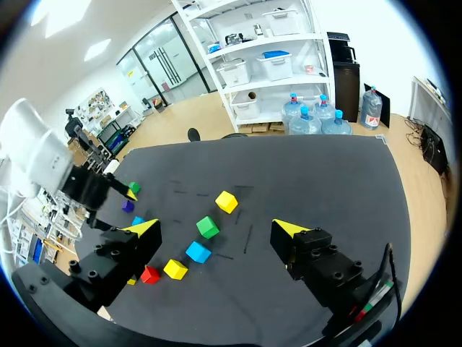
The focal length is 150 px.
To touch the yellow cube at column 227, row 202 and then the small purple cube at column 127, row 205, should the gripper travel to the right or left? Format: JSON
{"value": "left"}

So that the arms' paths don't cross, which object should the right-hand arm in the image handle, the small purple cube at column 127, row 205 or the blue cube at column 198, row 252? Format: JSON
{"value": "the blue cube"}

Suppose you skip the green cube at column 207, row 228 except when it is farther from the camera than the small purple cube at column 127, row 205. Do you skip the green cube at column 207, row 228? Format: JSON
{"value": "yes"}

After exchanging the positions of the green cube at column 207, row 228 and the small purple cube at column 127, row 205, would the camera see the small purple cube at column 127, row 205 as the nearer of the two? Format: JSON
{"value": "yes"}

